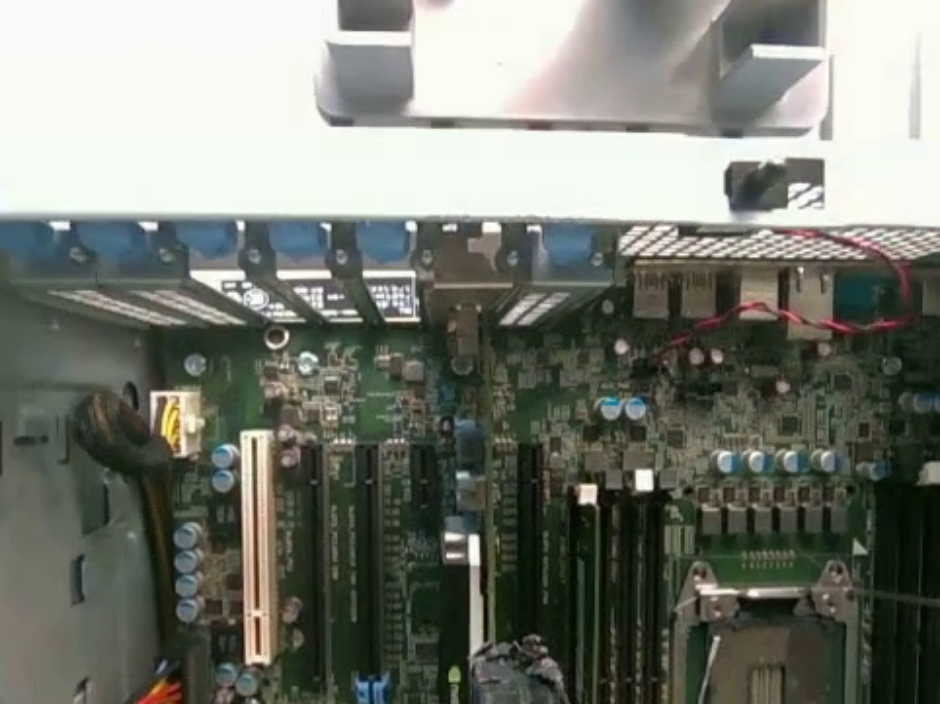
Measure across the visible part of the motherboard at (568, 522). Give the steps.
Real size ≈ 27.4 cm
Endpoints: (175, 525), (877, 520)
Size in the image = √((877 - 175)² + (525 - 520)²) = 702 px
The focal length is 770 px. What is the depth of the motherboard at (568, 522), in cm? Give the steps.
Distance from the camera = focal length × real size / size in the image = 770 × 27.4 / 702 = 30.1 cm
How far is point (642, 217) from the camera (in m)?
0.145
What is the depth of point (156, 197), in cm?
14.0
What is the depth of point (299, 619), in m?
0.292
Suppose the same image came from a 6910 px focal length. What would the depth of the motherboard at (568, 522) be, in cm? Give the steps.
Distance from the camera = focal length × real size / size in the image = 6910 × 27.4 / 702 = 269.7 cm
